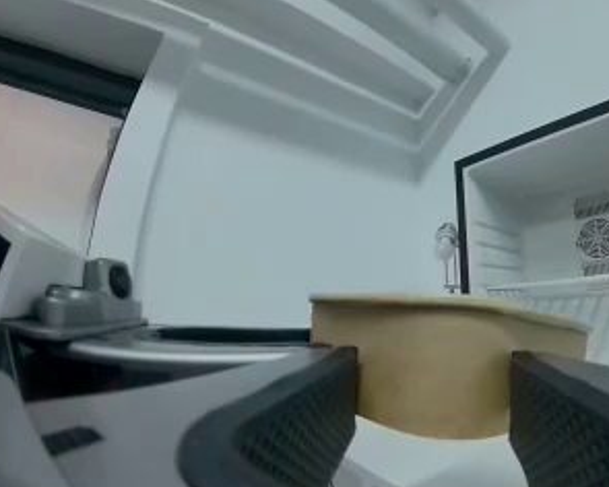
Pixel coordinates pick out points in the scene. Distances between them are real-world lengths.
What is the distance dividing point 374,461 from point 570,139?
564 millimetres

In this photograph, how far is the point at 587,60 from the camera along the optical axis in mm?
541

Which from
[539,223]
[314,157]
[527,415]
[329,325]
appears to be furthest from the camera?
[314,157]

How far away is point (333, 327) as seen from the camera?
0.134m

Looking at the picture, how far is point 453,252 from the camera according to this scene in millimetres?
689

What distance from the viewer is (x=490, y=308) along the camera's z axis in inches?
3.79

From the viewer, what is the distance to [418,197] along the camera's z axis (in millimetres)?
1200

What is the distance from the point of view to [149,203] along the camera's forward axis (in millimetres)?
860

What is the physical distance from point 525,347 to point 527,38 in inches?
47.10

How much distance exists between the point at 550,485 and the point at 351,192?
3.539ft

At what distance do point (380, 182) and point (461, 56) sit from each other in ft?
2.006

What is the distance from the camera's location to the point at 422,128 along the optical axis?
1.234 metres

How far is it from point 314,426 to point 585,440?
80 mm

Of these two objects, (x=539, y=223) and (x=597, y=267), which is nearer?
(x=597, y=267)

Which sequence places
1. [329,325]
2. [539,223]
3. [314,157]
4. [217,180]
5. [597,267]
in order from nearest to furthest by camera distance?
[329,325] → [597,267] → [539,223] → [217,180] → [314,157]

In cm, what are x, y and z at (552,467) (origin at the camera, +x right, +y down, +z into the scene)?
(6.8, 7.6, 6.7)

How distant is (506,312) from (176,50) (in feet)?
3.542

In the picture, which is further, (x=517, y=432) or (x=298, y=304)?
(x=298, y=304)

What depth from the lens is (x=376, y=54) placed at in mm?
1084

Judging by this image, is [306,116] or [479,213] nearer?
[479,213]

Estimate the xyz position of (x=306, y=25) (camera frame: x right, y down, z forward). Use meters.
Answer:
(-0.048, -0.770, 1.010)

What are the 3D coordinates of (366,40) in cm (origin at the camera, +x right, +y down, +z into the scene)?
(18.7, -78.9, 106.7)

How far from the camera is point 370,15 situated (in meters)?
0.881
